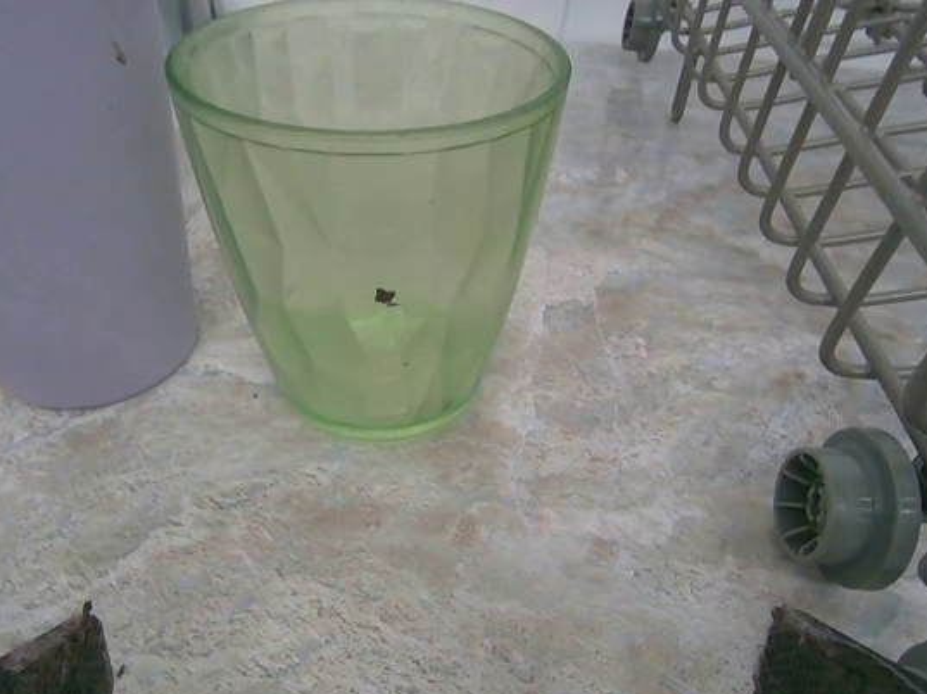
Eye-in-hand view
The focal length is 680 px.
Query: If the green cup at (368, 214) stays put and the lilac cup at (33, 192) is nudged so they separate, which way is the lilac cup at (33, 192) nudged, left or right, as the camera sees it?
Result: left
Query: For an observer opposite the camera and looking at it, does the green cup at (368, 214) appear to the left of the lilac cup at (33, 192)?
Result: yes
